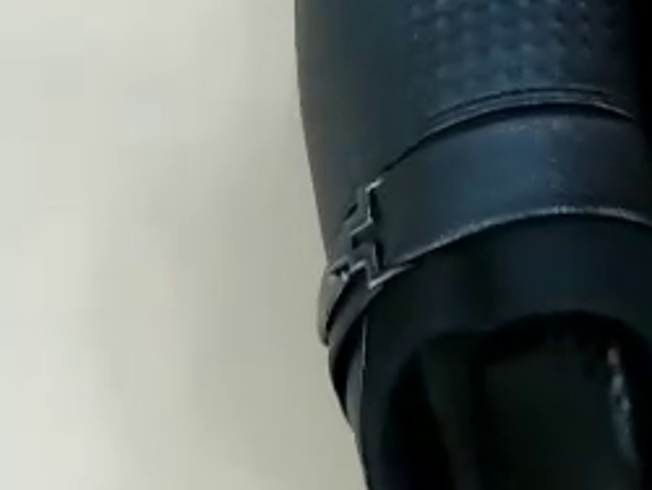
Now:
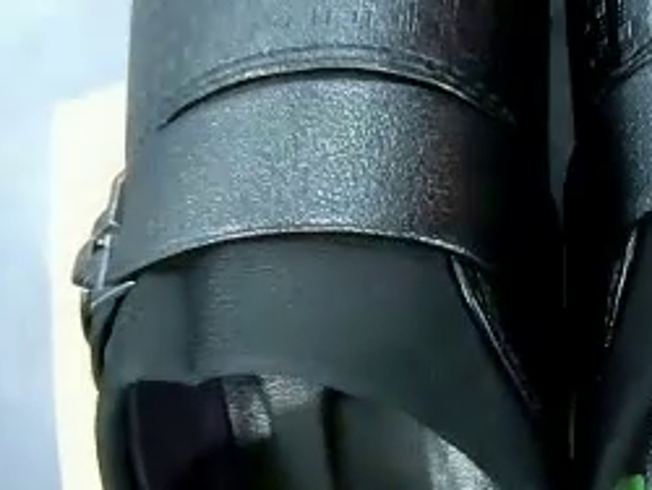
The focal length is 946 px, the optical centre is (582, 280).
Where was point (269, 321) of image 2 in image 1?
moved
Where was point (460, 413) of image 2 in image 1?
moved
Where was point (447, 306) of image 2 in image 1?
moved
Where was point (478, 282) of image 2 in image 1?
moved
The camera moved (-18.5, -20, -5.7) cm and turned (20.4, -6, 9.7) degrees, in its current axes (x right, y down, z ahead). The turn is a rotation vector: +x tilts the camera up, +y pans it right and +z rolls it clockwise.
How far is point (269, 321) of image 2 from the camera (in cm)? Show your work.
In image 1: it moved, so can't triangulate
Depth by eye ≈ 10.8 cm
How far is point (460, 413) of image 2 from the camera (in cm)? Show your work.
In image 1: it moved, so can't triangulate
Depth by eye ≈ 11.3 cm
